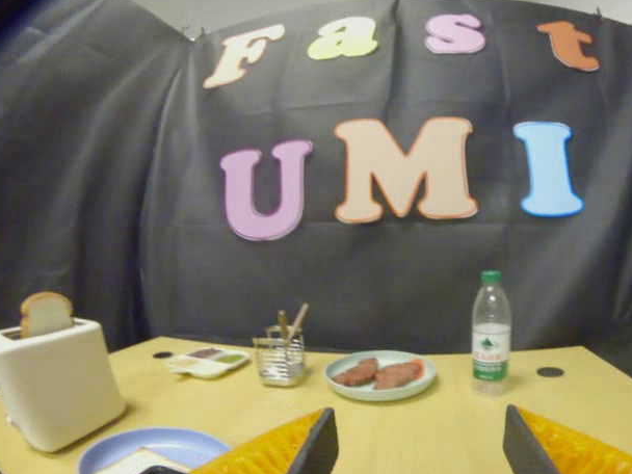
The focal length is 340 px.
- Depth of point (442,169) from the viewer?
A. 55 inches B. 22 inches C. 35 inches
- C. 35 inches
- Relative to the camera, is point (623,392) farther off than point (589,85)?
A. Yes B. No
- B. No
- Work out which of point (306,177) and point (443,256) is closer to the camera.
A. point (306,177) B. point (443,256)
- B. point (443,256)
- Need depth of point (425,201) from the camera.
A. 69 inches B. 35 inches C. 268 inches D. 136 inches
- B. 35 inches
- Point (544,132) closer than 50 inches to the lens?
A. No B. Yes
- B. Yes
